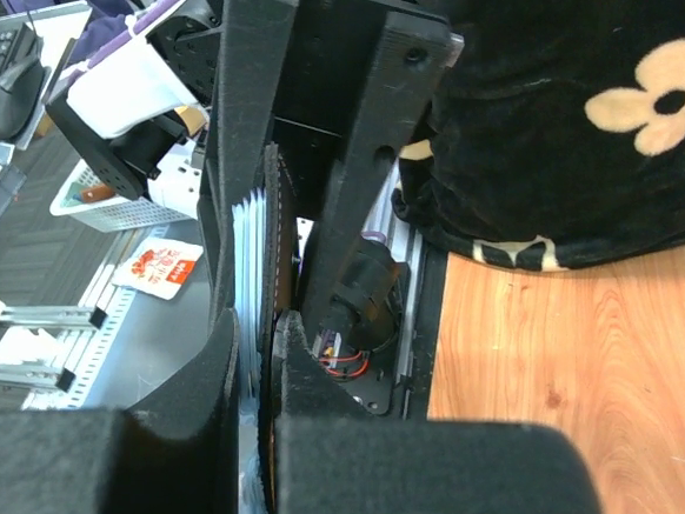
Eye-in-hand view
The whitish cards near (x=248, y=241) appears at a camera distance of 14 centimeters.
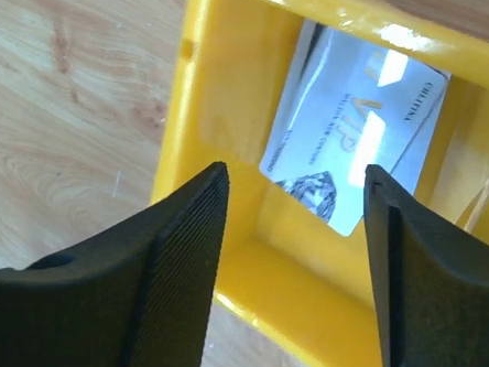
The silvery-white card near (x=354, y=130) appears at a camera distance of 20 centimeters.
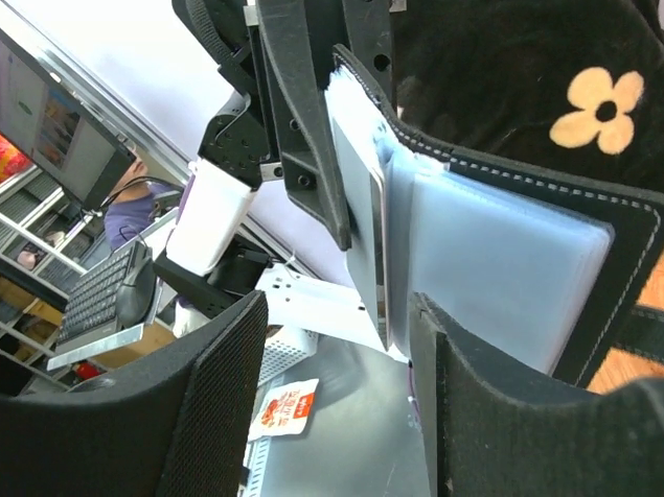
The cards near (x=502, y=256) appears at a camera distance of 12 centimeters.
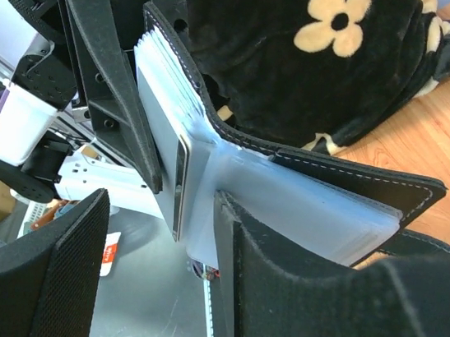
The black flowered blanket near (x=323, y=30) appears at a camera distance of 43 centimeters.
